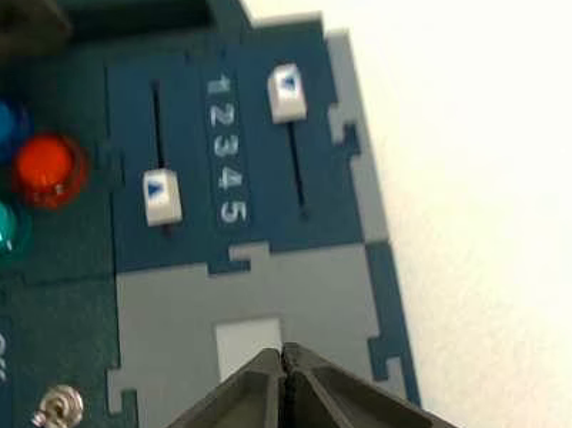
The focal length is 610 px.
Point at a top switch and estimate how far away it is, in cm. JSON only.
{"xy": [287, 96], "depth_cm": 24.0}
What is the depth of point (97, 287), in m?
0.238
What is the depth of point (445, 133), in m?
0.342
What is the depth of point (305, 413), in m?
0.113
